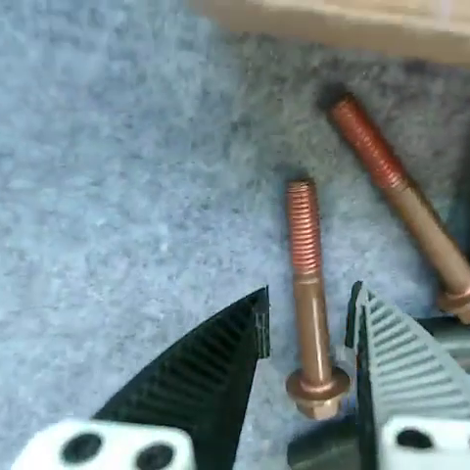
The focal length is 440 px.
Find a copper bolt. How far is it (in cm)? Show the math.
Location: (303, 225)
Endpoints: (318, 208), (318, 419)
Span in pixels = 419 - 208 = 211 px
Physical span ~ 6.2 cm
Distance from the camera = focal length * physical span / span in pixels = 440 * 6.2 / 211 = 12.9 cm
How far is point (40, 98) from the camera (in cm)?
11.1
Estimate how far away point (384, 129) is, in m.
0.115
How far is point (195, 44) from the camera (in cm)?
10.7
